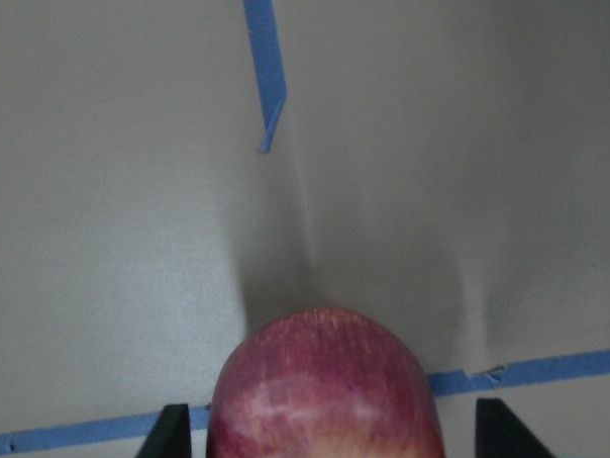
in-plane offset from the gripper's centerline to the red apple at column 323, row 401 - Left by 0.4 centimeters and up by 1.9 centimeters
